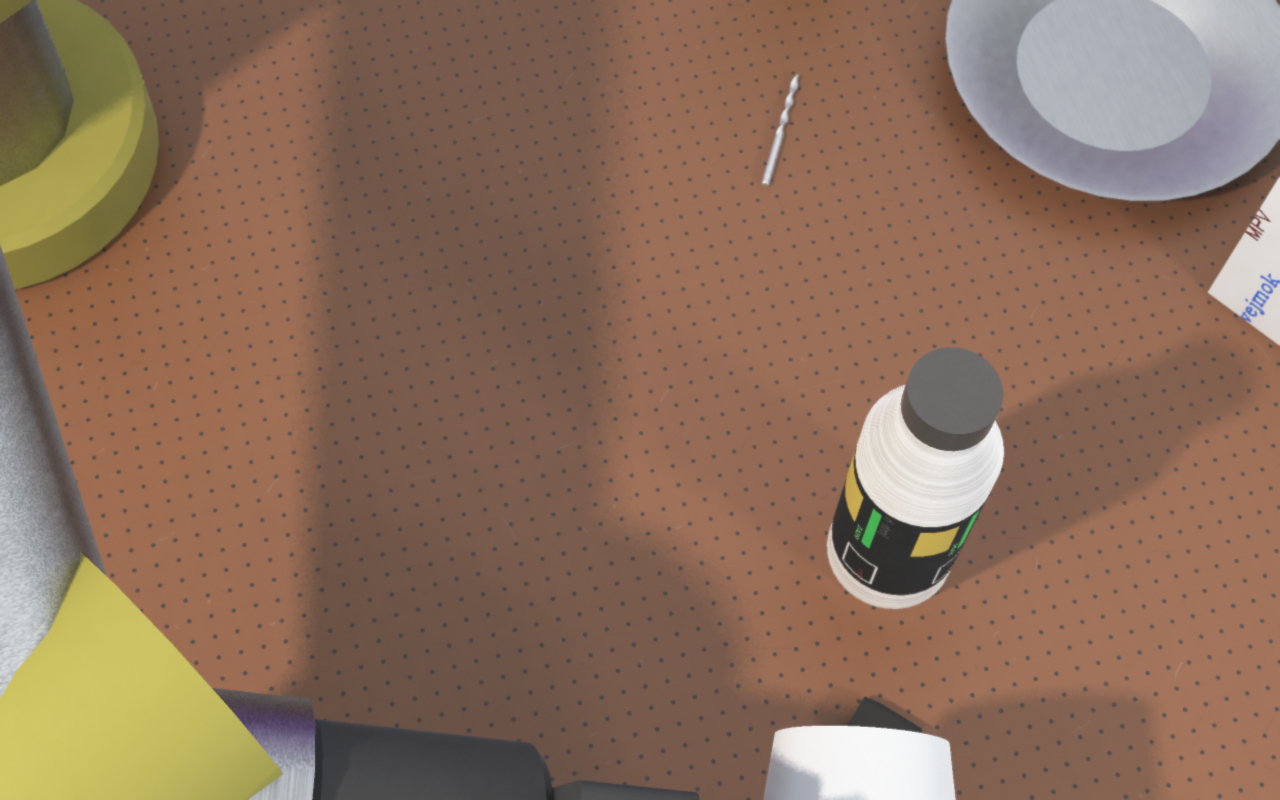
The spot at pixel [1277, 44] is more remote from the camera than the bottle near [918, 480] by 0.191 m.
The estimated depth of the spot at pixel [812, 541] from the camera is 0.707 m.
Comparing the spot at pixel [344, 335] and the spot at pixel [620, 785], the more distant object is the spot at pixel [344, 335].
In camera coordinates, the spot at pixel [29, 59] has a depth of 0.688 m.
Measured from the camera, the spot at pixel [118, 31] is 0.799 m away.
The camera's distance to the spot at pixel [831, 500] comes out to 0.715 m.
